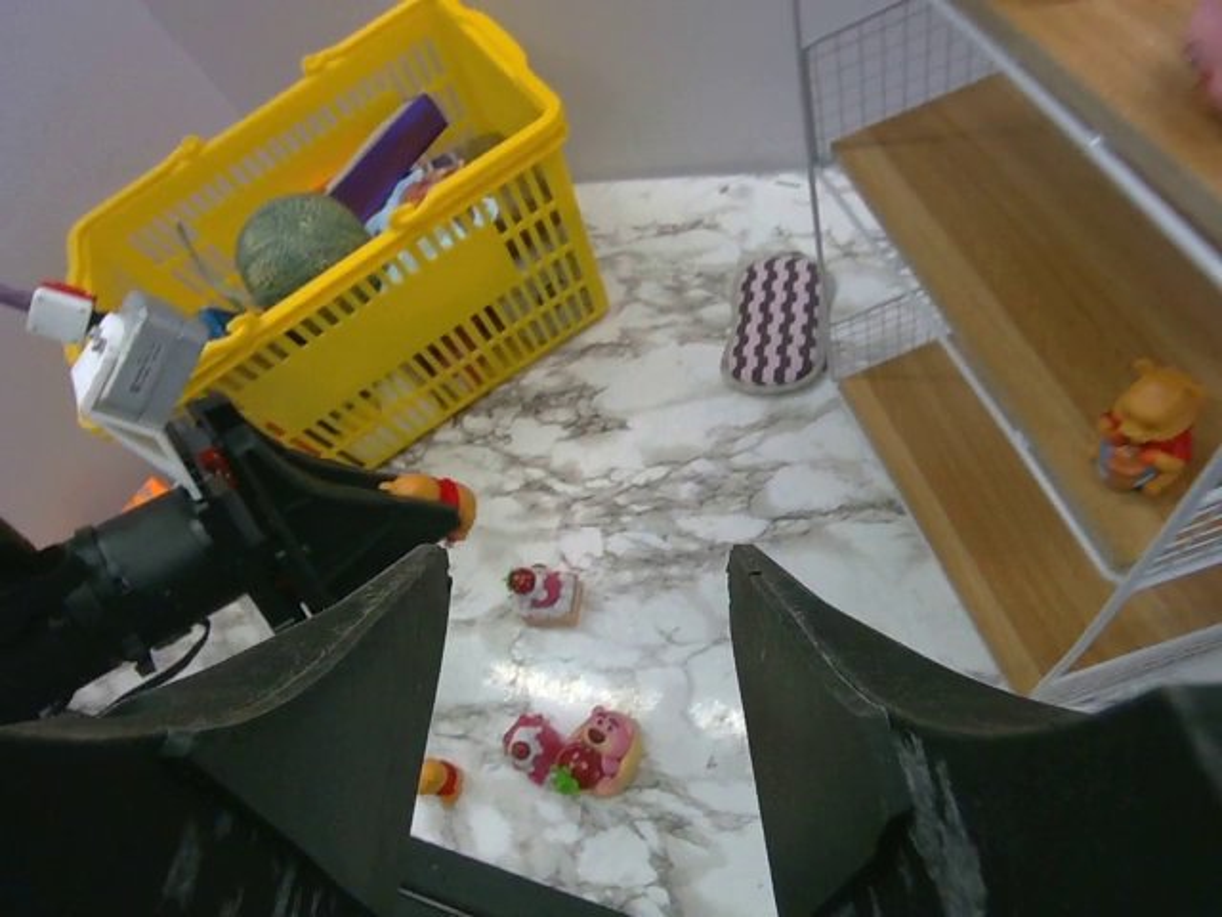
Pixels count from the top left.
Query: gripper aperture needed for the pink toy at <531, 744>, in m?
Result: 0.04 m
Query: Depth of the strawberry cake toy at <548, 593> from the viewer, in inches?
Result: 23 in
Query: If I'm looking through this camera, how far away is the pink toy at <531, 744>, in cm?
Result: 53 cm
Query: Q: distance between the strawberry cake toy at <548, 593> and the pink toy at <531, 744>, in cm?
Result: 12 cm
